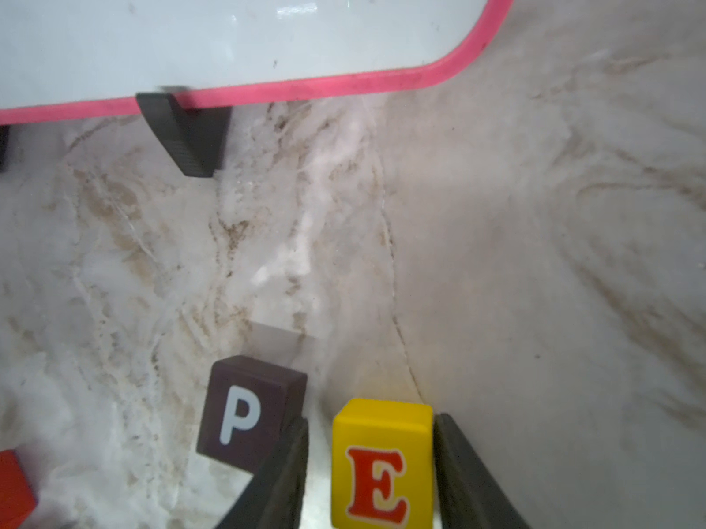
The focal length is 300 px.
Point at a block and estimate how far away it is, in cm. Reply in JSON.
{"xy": [382, 445], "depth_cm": 8.2}
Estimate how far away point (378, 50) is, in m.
0.087
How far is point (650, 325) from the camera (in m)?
0.088
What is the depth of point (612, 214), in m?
0.094
